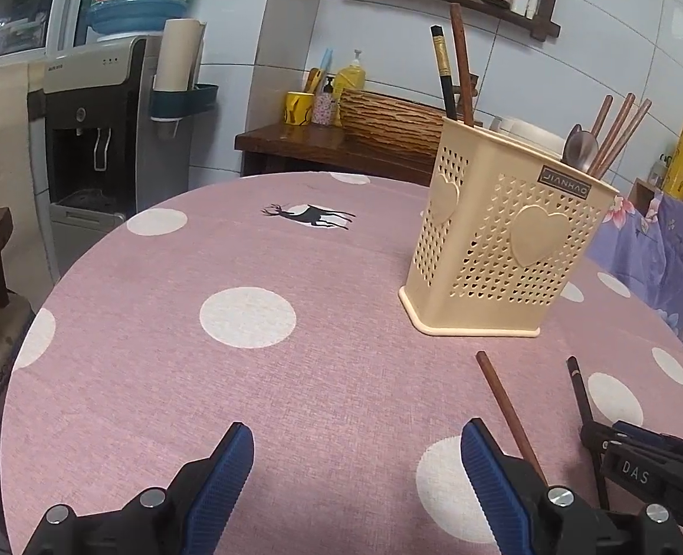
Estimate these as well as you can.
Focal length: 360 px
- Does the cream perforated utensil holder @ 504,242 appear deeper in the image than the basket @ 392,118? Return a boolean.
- false
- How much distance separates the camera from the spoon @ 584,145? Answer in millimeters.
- 248 mm
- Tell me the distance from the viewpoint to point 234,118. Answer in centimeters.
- 86.3 cm
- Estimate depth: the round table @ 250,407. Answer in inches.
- 7.4 in
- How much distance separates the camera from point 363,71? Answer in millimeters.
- 1062 mm
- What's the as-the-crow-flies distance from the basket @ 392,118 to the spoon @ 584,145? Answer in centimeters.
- 59.2 cm
